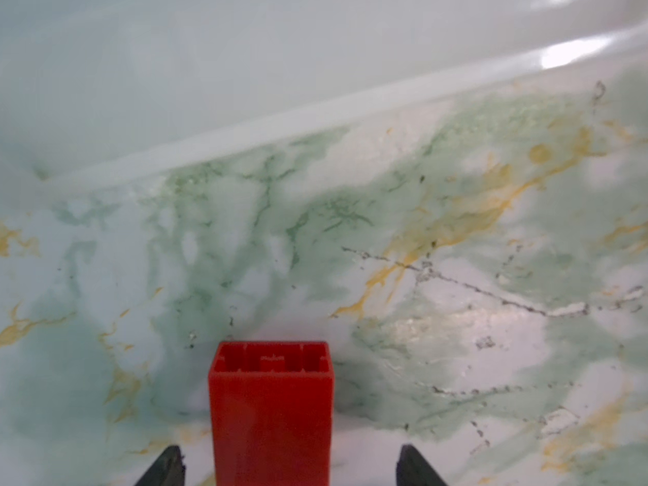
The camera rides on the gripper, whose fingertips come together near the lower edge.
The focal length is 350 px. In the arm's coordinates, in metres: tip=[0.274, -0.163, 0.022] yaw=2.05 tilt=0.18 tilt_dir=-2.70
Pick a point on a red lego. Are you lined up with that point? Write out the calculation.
Red lego: at (269, 423)
Going straight down, the gripper lands at: (284, 465)
Gap right in the image ≈ -0.003 m
Gap up in the image ≈ 0.014 m
Image right, in the arm's axes = (cos(yaw), sin(yaw)) = (cos(2.05), sin(2.05)) = (-0.461, 0.887)
Image up, in the arm's axes = (-sin(yaw), cos(yaw)) = (-0.887, -0.461)
Move = gap right × image right + gap up × image up = -0.003 × (-0.461, 0.887) + 0.014 × (-0.887, -0.461) = (-0.011, -0.009) m
Target = tip + move = (0.274, -0.163) + (-0.011, -0.009) = (0.263, -0.172) m
Length of the move = √((-0.011)² + (-0.009)²) = 0.014 m
Lined up (within 0.02 m)? 0.014 < 0.02, so yes
